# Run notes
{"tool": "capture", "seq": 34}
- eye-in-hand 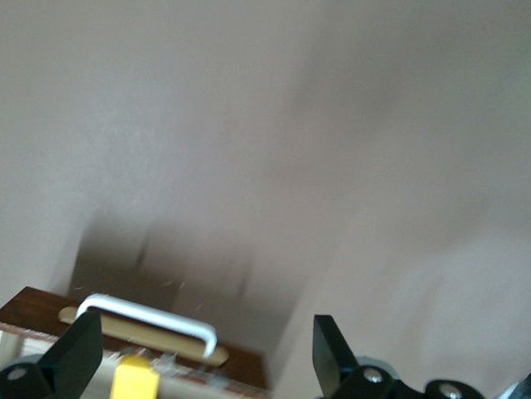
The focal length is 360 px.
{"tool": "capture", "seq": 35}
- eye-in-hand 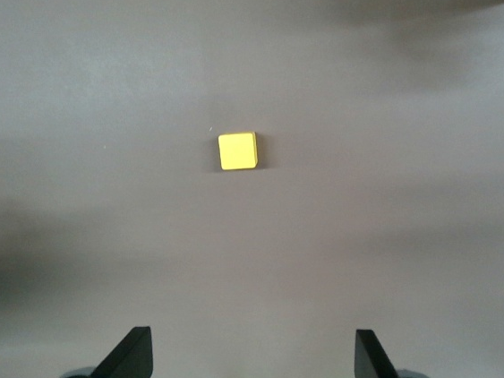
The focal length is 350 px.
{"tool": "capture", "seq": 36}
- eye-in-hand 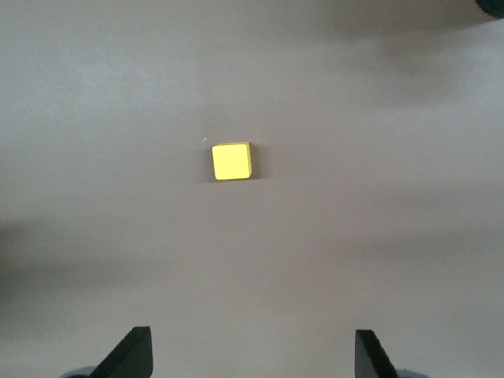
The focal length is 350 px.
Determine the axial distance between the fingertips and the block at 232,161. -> It's 351 millimeters.
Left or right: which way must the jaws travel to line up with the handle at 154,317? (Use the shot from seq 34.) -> Should be left.
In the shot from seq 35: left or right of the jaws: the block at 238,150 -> Left.
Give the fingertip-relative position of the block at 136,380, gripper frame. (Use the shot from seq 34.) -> 105 millimeters left, 195 millimeters down and 244 millimeters forward, gripper frame.
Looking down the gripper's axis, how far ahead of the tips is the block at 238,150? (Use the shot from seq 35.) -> 351 millimeters along the approach axis.
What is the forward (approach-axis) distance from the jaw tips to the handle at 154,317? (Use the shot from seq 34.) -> 249 millimeters more.
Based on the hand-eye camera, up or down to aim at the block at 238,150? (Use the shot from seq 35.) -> Needs to go up.
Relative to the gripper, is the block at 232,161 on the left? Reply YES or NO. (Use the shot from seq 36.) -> YES
